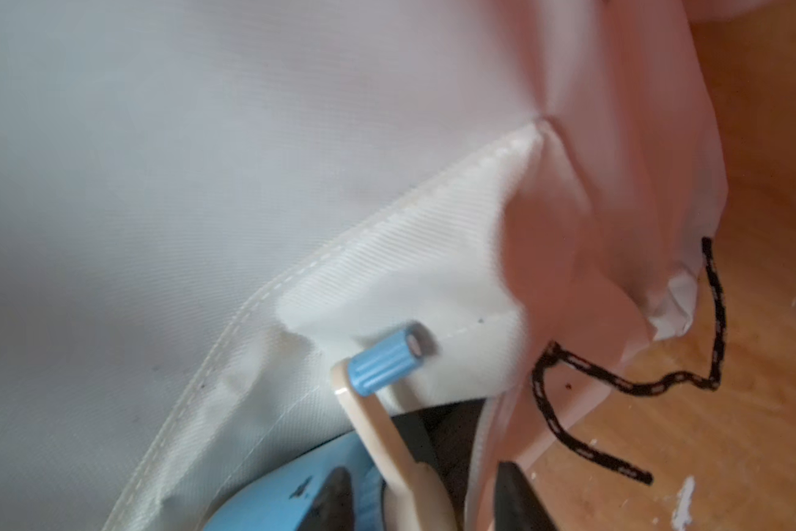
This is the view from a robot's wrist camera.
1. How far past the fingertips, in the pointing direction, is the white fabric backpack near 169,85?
0.9 cm
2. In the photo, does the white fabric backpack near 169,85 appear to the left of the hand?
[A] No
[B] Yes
B
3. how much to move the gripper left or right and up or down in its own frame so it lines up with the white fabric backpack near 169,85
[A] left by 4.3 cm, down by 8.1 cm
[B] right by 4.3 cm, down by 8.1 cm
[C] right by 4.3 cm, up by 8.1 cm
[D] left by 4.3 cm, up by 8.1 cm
D
